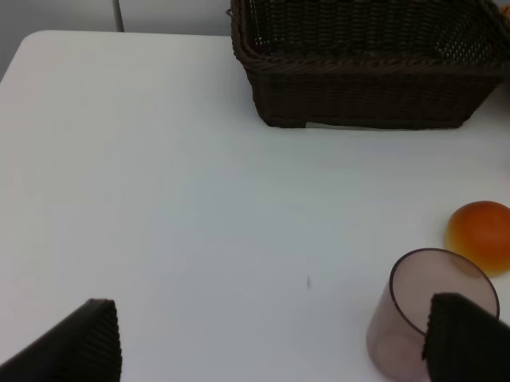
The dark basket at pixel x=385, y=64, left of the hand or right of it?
right
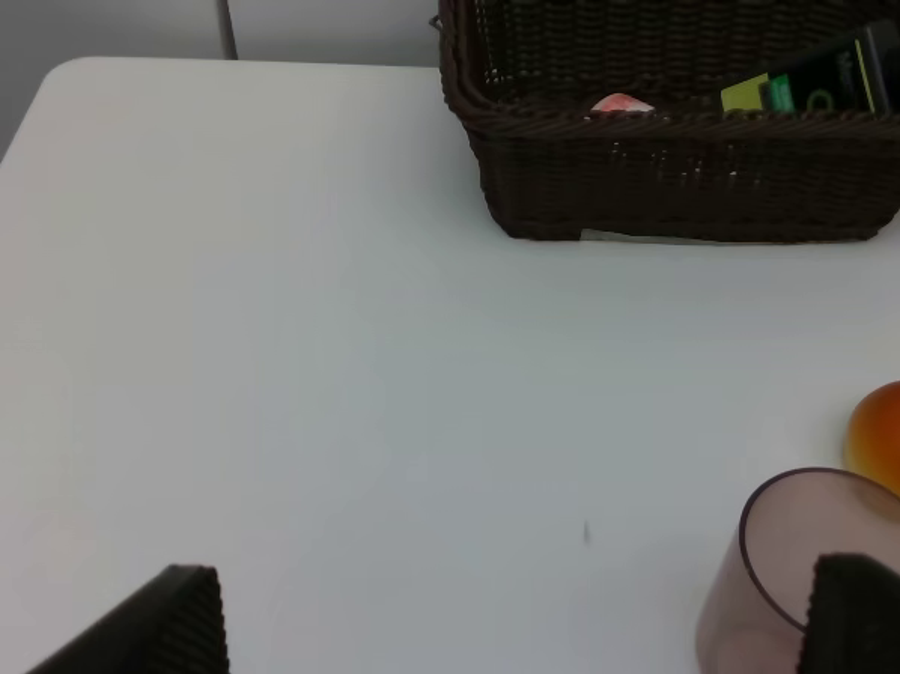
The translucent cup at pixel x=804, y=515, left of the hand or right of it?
right
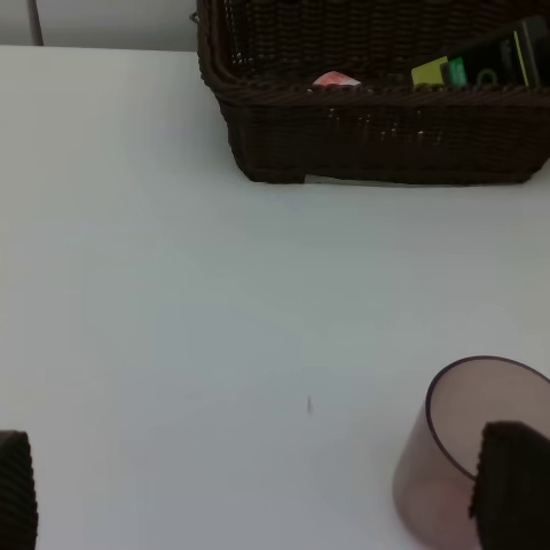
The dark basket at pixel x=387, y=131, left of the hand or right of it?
right
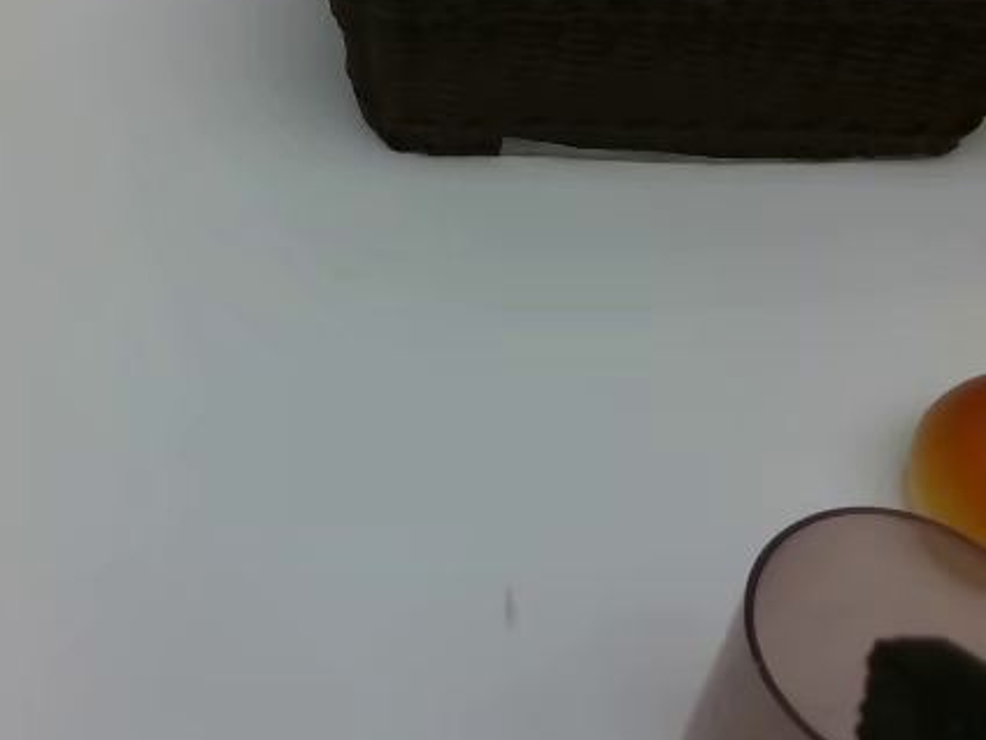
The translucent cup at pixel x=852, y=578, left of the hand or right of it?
right
